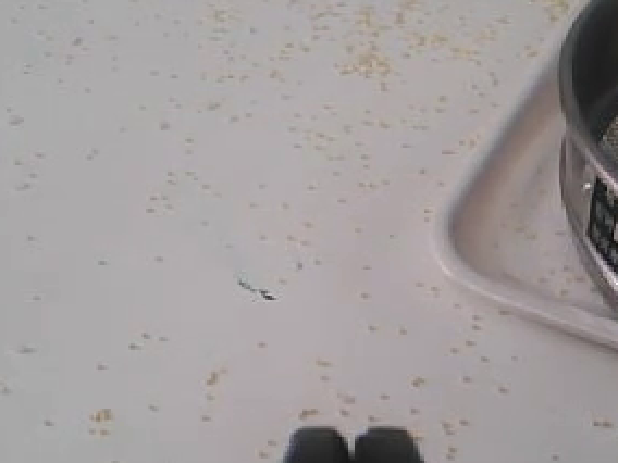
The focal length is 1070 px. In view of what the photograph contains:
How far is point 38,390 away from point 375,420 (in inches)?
3.77

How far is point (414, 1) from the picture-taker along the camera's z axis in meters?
0.45

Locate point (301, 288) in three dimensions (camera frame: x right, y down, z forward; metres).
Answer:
(-0.002, 0.017, 0.329)

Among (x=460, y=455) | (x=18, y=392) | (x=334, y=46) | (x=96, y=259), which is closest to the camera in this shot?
(x=460, y=455)

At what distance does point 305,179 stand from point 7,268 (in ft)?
0.33

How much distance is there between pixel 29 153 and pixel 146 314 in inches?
3.78

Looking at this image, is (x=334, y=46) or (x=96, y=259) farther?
(x=334, y=46)

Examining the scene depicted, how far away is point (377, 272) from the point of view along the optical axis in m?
0.33

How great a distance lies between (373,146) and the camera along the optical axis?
1.237 feet

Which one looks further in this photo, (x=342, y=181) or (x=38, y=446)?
(x=342, y=181)

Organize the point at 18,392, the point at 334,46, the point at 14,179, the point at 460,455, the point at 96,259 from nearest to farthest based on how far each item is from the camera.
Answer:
the point at 460,455
the point at 18,392
the point at 96,259
the point at 14,179
the point at 334,46

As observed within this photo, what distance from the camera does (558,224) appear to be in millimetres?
339

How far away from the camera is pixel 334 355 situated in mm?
308

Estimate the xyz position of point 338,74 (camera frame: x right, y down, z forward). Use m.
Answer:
(0.011, -0.060, 0.410)

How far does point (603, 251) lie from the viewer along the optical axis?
0.29 meters

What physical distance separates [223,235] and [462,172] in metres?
0.08

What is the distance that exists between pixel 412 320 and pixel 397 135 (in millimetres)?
88

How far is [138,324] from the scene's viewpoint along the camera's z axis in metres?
0.32

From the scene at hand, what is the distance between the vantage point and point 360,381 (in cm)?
30.1

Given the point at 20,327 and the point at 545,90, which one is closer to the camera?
the point at 20,327

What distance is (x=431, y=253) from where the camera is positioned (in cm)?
33.7

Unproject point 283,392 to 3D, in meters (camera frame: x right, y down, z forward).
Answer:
(-0.007, 0.045, 0.299)

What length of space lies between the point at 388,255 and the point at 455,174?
0.04m
